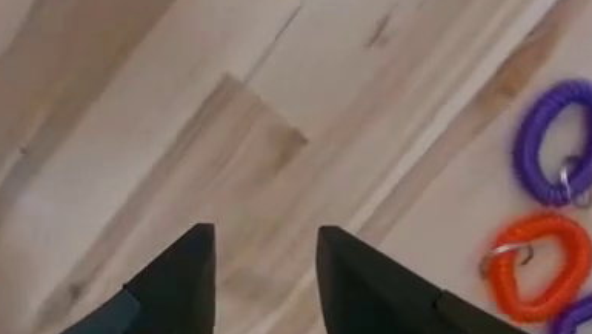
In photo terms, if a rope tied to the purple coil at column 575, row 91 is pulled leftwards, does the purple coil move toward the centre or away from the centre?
toward the centre
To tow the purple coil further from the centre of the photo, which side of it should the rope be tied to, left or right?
right
